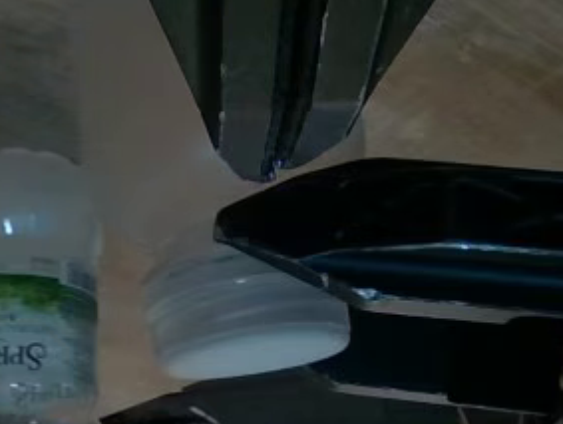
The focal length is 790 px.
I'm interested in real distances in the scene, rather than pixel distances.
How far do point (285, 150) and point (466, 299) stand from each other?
49 millimetres

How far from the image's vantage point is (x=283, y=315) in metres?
0.144

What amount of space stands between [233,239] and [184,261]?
0.56 inches

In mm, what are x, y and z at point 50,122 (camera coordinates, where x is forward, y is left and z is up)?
(279, 83, 33)

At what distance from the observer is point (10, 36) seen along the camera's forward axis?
0.777 ft

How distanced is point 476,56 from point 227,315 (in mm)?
162

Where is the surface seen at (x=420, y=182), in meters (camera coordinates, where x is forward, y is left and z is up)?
(0.136, -0.023, 0.005)

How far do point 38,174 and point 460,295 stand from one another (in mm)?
220

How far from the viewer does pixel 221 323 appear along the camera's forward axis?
0.145 metres

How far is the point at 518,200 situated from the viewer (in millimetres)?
134

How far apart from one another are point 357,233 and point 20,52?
15.4 centimetres

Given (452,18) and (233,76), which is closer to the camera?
(233,76)

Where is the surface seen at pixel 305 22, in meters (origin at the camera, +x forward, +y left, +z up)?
(0.079, -0.002, 0.018)

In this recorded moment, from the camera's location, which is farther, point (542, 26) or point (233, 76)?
point (542, 26)

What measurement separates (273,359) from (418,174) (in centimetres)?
4.7

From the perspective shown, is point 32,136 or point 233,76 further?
point 32,136

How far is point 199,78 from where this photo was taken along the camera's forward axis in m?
0.086

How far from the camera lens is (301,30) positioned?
0.261 ft

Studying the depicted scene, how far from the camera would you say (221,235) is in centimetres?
14.4

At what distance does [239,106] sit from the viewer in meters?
0.089

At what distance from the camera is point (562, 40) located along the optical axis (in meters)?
0.268
